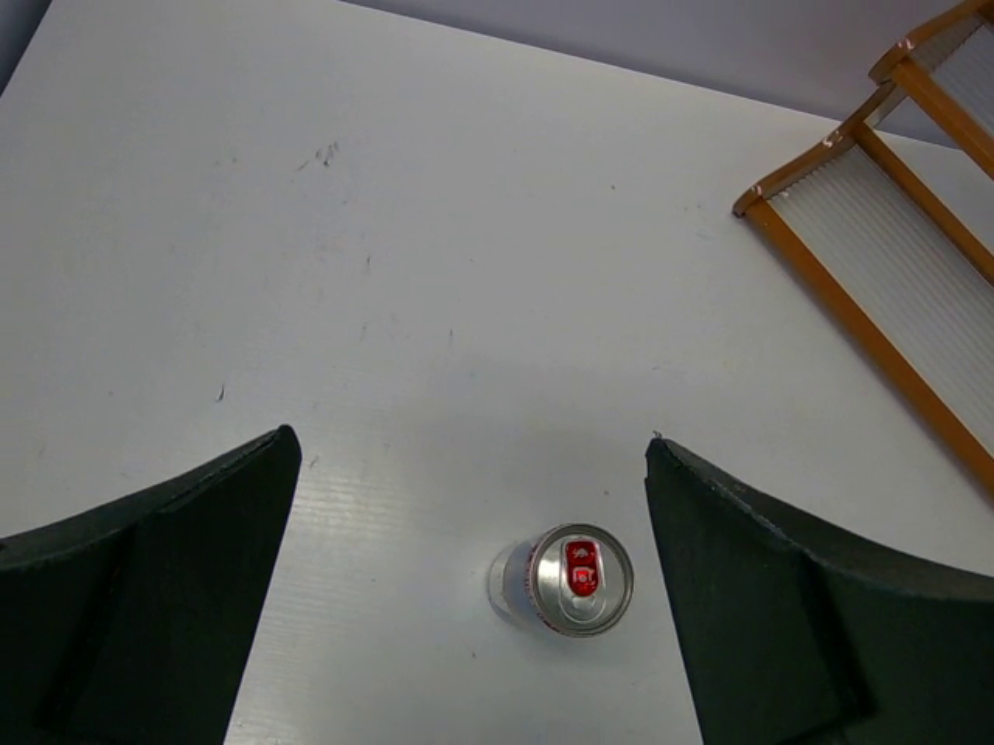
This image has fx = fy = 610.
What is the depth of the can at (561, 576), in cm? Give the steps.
Physical size ≈ 4.8 cm
Edge pixels: (550, 627), (574, 524)
Size in the image = sqrt((574 - 550)^2 + (627 - 524)^2) = 106 px
Distance = focal length * physical size / size in the image = 610 * 4.8 / 106 = 27.6 cm
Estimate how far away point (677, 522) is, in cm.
12.4
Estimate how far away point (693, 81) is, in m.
0.598
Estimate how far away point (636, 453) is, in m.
0.452
